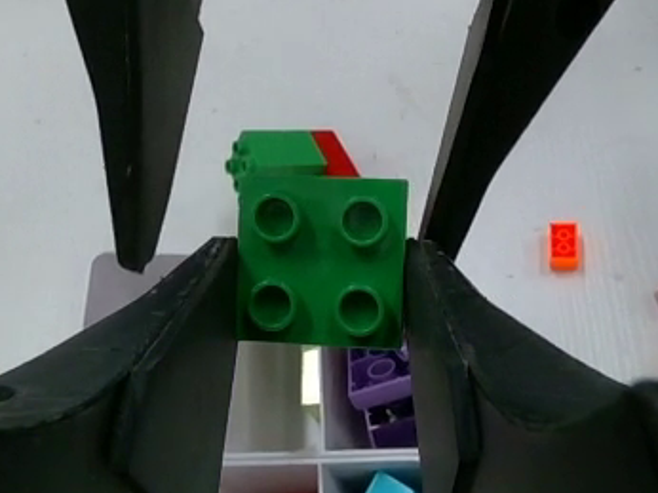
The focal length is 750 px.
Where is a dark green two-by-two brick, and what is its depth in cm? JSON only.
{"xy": [320, 259], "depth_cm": 13.6}
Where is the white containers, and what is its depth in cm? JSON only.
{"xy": [288, 410], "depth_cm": 42.2}
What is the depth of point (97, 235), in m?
0.524
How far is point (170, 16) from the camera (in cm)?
15.3
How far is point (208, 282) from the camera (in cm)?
11.9
